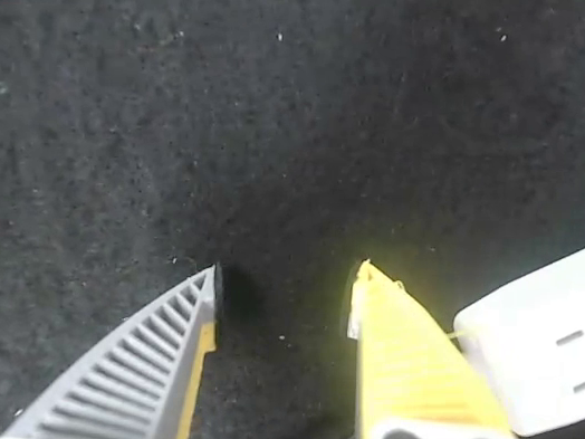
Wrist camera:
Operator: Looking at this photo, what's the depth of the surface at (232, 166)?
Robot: Around 0.115 m.
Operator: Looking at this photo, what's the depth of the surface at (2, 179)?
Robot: Around 0.109 m.
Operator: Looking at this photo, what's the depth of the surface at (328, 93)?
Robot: Around 0.115 m.
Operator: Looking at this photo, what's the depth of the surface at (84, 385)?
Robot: Around 0.085 m.
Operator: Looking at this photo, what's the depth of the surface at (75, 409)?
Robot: Around 0.080 m.
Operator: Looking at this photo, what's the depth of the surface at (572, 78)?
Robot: Around 0.120 m.
